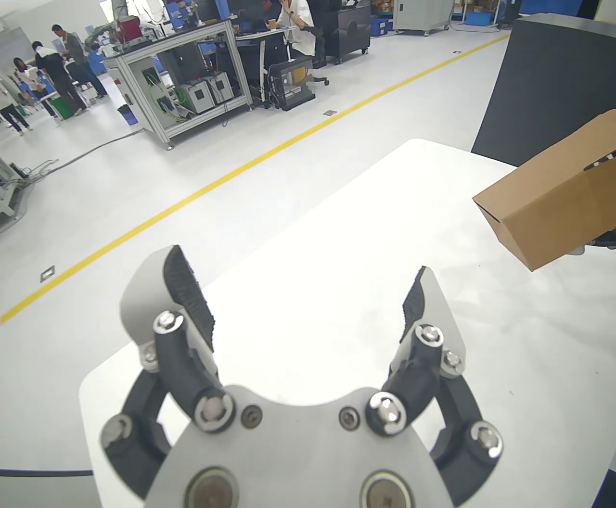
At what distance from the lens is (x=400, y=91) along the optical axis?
2524 mm

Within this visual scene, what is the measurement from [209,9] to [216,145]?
1781mm

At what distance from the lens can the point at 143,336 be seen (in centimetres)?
7.7

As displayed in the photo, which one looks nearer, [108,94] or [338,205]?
[338,205]

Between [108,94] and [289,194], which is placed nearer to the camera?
[289,194]

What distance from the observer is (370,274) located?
421 millimetres

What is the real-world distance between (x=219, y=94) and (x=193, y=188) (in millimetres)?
1355

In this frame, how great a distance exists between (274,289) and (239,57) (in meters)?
3.057

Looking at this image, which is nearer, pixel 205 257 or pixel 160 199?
pixel 205 257

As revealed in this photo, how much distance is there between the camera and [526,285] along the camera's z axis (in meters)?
0.355

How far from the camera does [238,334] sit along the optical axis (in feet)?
1.292

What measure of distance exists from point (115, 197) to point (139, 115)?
1027mm

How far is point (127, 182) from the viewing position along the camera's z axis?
2.233 m

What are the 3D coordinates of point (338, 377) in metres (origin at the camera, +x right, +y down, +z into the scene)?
(0.056, 0.174, 0.328)

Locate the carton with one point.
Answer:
(548, 211)

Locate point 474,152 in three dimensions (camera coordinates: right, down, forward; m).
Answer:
(0.838, -0.499, 1.062)

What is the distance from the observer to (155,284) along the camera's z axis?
82 mm

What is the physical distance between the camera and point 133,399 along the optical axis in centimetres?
7.3
